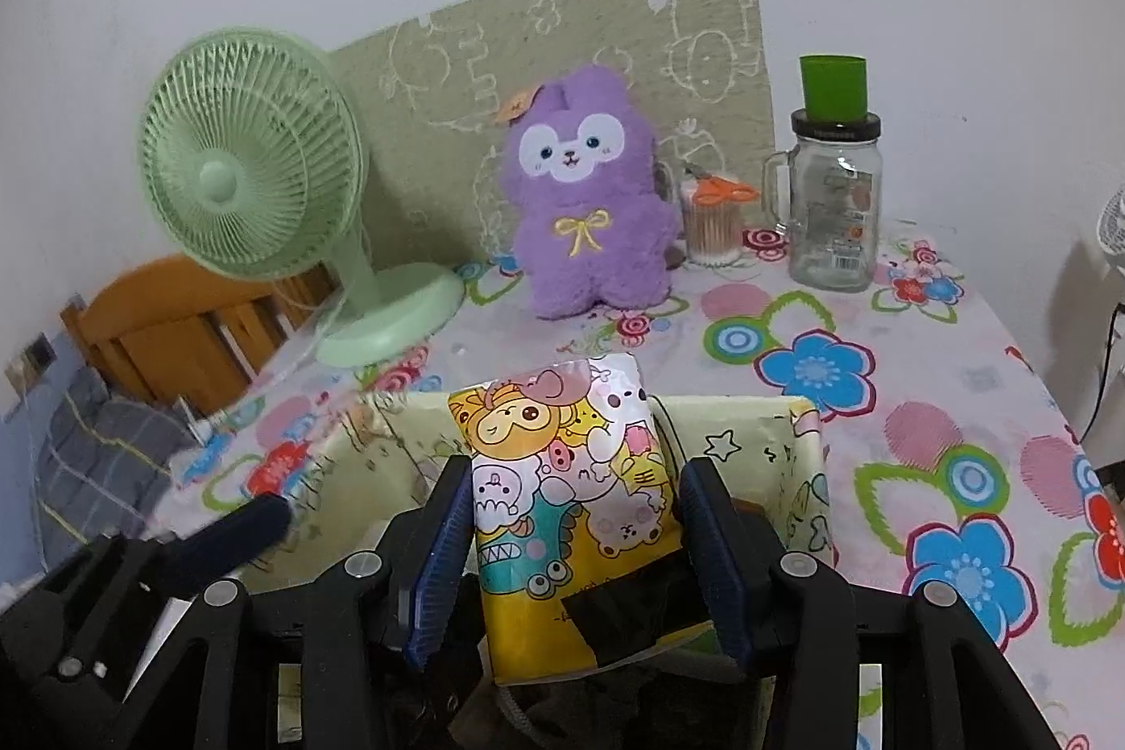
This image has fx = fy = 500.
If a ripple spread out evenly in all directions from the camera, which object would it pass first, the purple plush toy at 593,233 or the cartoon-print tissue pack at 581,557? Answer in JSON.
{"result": "the cartoon-print tissue pack"}
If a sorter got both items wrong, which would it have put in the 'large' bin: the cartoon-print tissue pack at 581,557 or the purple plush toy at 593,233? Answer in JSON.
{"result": "the cartoon-print tissue pack"}
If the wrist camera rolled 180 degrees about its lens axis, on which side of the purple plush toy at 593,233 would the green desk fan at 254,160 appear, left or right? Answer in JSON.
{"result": "right"}
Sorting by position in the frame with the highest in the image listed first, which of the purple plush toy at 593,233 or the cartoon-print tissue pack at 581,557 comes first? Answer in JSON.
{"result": "the purple plush toy"}
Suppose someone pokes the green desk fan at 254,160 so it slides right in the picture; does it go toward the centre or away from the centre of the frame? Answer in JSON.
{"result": "toward the centre"}
